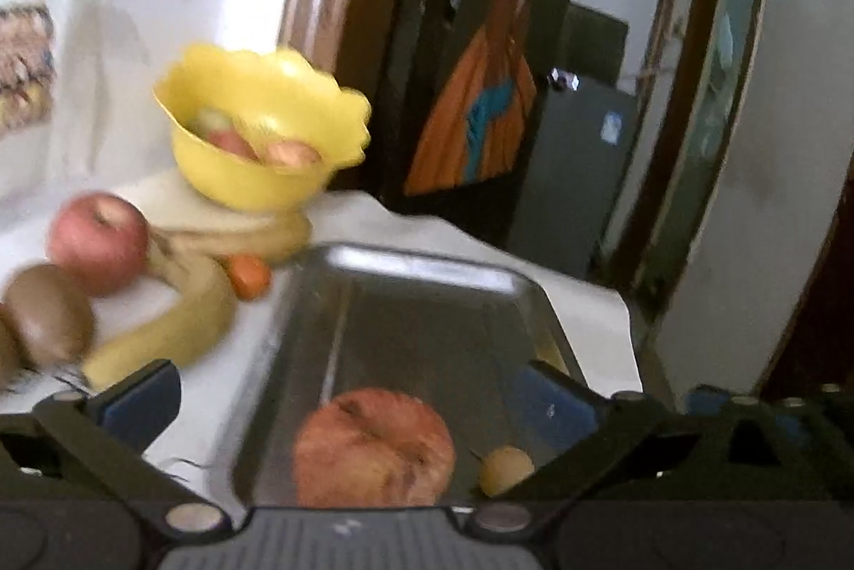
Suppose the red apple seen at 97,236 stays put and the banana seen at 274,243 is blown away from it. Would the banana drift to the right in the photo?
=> yes
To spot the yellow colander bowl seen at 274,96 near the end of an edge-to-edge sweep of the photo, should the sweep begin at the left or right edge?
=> right
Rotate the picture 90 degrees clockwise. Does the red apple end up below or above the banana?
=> above
